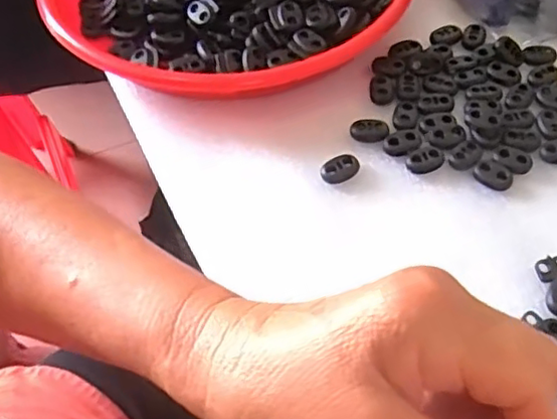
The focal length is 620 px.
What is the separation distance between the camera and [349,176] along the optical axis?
1.097 feet

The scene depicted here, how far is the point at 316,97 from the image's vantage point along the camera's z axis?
375 millimetres

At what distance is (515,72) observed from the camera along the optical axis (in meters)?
0.37

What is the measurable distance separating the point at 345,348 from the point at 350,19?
238mm

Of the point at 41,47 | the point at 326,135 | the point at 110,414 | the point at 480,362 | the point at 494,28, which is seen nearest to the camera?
the point at 480,362

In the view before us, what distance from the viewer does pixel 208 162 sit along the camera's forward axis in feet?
1.17

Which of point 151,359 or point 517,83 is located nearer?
point 151,359

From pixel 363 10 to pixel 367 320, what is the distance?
0.24 metres

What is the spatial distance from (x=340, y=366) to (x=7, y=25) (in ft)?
2.46

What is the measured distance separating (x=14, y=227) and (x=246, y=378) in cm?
12.7

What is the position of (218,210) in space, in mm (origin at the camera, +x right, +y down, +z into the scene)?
(-32, 1, 350)

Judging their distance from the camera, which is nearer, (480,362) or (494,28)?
(480,362)

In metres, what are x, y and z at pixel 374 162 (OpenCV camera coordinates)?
(0.053, -0.026, 0.343)

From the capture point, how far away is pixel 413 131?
0.34 meters

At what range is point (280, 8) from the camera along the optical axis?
1.224 ft

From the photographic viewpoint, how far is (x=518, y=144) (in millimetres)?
336

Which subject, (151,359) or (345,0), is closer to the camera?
(151,359)

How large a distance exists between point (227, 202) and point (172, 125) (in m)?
0.06

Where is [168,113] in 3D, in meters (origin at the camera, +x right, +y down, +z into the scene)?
(-0.063, -0.056, 0.378)

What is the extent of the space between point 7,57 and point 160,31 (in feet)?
1.66

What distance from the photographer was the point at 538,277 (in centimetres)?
29.3

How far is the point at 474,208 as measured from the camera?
321 millimetres

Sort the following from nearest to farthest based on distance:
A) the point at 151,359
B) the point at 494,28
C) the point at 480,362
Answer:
the point at 480,362 < the point at 151,359 < the point at 494,28
